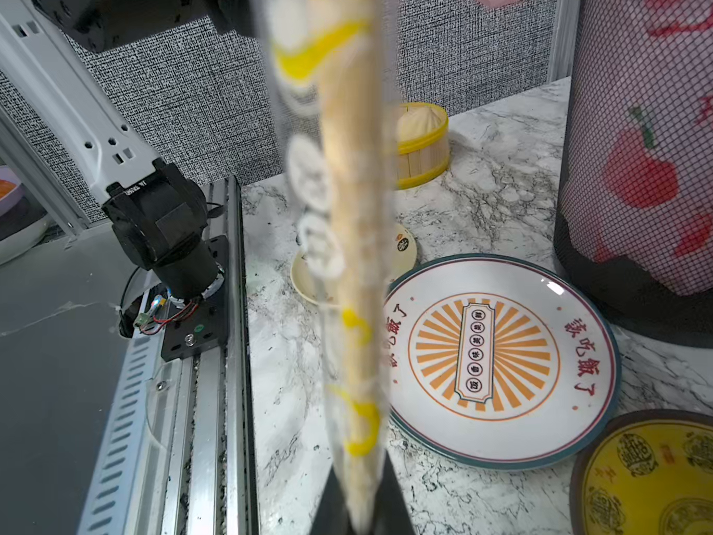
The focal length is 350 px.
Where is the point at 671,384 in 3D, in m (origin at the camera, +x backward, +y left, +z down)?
(-0.259, -0.238, 0.083)

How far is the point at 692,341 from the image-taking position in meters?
0.27

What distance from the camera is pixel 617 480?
0.717ft

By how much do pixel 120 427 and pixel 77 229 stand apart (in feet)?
1.62

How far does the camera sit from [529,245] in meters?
0.40

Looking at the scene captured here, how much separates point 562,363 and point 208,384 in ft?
1.07

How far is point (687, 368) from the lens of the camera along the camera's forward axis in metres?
0.26

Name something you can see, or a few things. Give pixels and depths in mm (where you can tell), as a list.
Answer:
- yellow plate (686, 487): 211 mm
- mesh bin (686, 302)
- packaging (308, 185)
- sunburst plate (524, 448): 233 mm

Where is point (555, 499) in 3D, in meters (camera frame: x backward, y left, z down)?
(-0.223, -0.130, 0.141)

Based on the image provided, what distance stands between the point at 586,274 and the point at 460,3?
1.924 feet

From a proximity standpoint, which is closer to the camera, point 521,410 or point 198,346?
point 521,410

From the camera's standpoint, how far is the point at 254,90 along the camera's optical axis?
647 millimetres

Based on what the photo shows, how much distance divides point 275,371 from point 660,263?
332 mm

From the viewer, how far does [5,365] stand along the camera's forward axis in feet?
1.41

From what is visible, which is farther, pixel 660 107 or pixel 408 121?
pixel 408 121

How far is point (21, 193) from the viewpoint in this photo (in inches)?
23.40

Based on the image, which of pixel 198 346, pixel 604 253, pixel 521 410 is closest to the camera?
pixel 521 410

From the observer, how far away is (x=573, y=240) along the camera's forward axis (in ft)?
1.04
